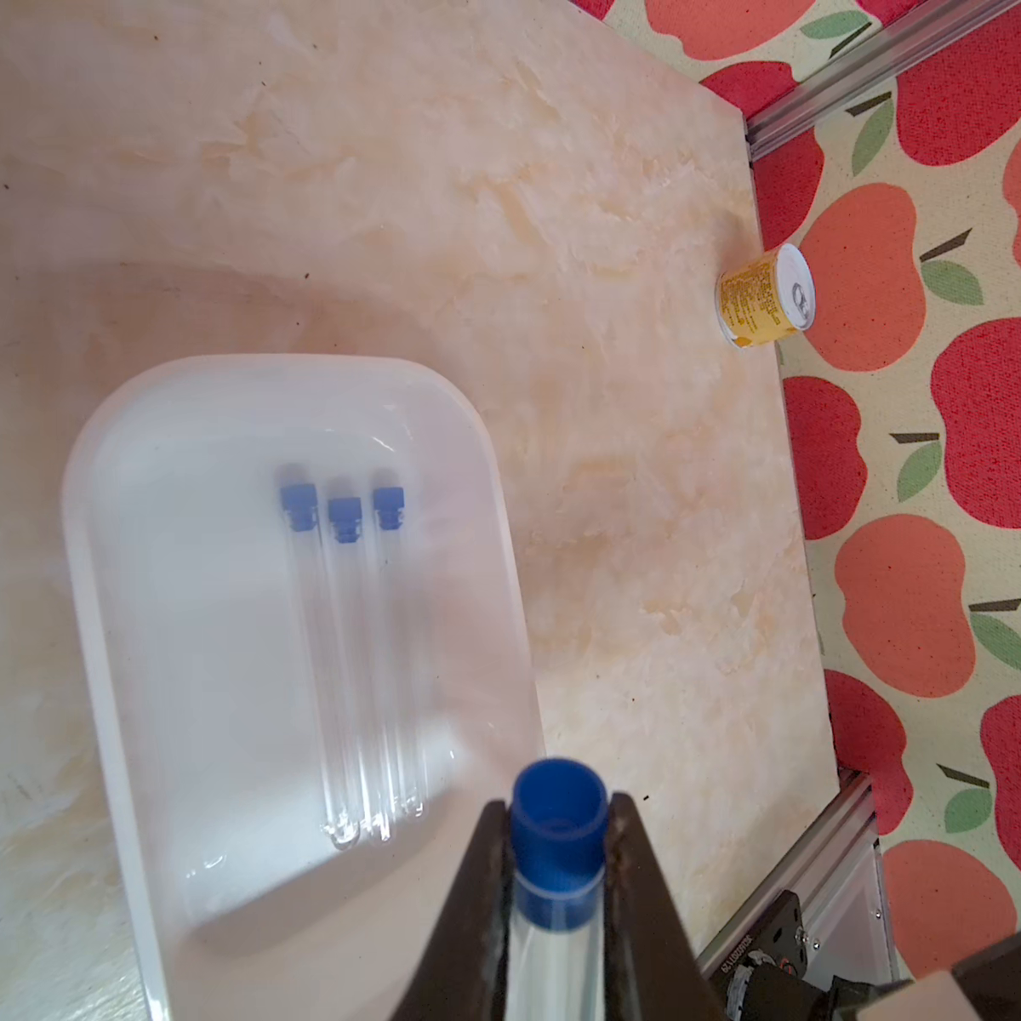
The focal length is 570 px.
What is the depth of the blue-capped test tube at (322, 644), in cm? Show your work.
Real span ~ 16.5 cm
Edges: (302, 483), (349, 846)
Span in pixels = sqrt((349 - 302)**2 + (846 - 483)**2) = 366 px
Depth = focal length * real span / span in pixels = 570 * 16.5 / 366 = 25.7 cm
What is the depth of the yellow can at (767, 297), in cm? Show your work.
Real span ~ 9.1 cm
Edges: (719, 317), (811, 279)
Span in pixels = sqrt((811 - 719)**2 + (317 - 279)**2) = 100 px
Depth = focal length * real span / span in pixels = 570 * 9.1 / 100 = 51.9 cm
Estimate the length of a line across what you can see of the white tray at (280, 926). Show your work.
Real span ~ 16.3 cm
Edges: (96, 721), (528, 646)
Span in pixels = sqrt((528 - 96)**2 + (721 - 646)**2) = 438 px
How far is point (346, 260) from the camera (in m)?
0.31
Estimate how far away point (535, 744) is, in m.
0.28
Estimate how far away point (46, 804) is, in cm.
20.8
